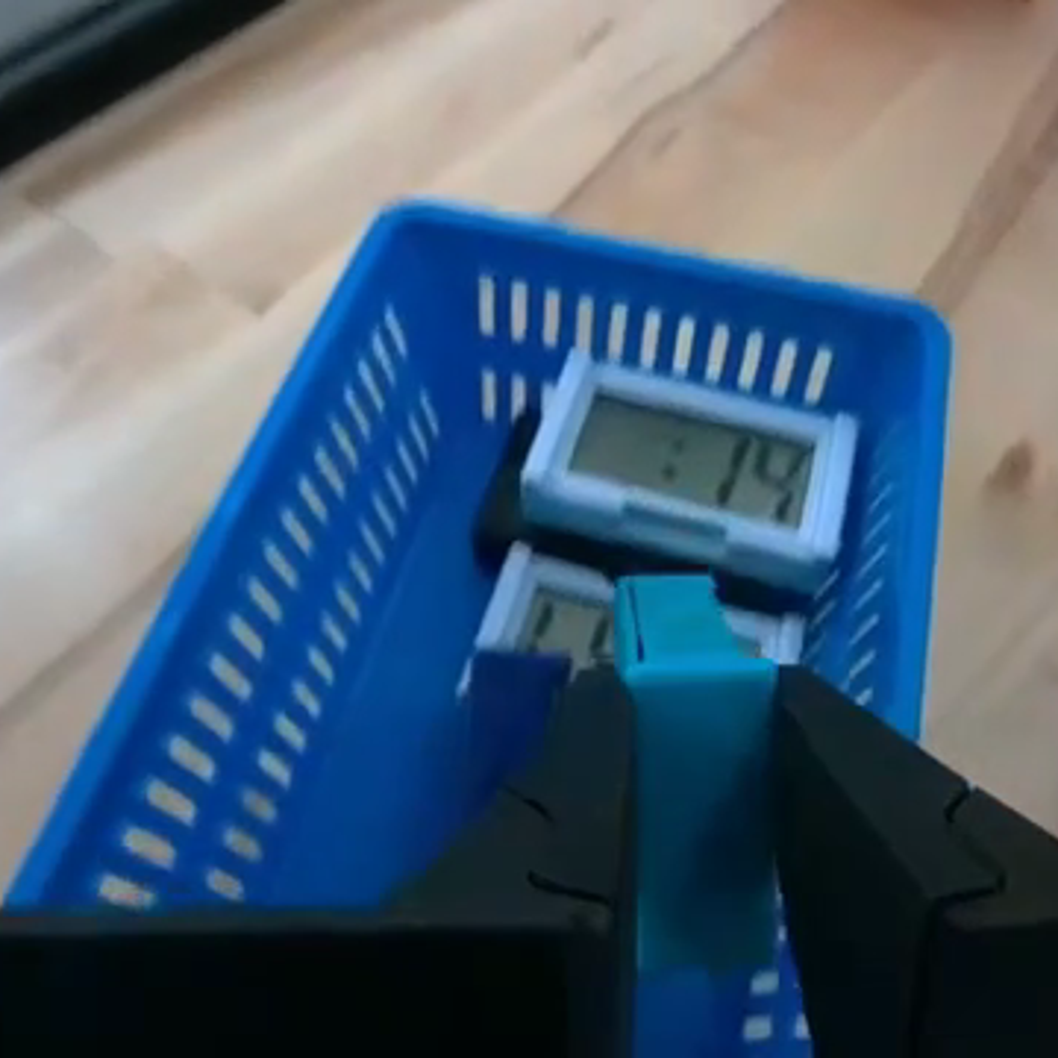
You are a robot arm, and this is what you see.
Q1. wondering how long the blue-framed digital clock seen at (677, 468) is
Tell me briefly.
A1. It's about 62 millimetres long.

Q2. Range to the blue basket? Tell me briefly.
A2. Close to 169 millimetres.

